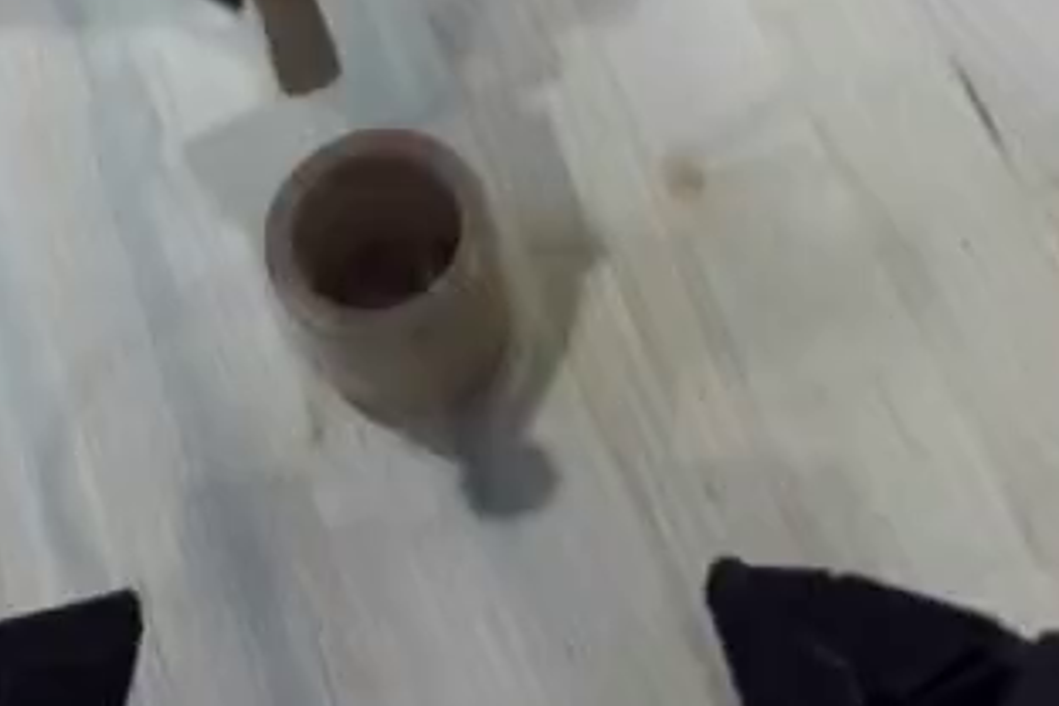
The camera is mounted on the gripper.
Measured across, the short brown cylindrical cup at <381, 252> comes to 0.055m.
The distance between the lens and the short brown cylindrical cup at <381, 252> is 0.356m.
